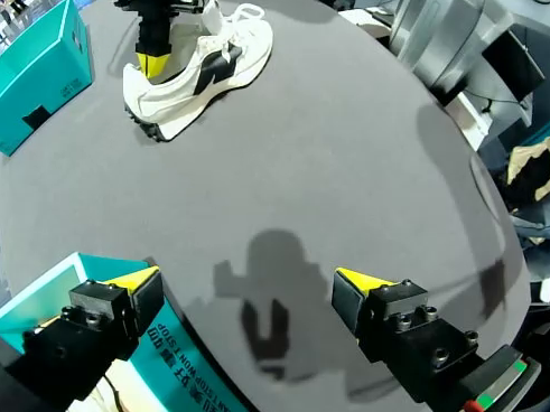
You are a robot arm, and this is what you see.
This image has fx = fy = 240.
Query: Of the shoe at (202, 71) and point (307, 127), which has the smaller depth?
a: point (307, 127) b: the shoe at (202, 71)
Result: b: the shoe at (202, 71)
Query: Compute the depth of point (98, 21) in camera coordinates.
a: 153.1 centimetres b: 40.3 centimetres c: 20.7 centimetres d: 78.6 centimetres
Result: b: 40.3 centimetres
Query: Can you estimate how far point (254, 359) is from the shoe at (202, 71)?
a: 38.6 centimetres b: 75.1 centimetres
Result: a: 38.6 centimetres
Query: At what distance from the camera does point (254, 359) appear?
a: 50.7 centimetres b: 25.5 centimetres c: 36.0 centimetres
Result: b: 25.5 centimetres
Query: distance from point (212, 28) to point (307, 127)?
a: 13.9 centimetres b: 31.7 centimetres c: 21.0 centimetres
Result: c: 21.0 centimetres
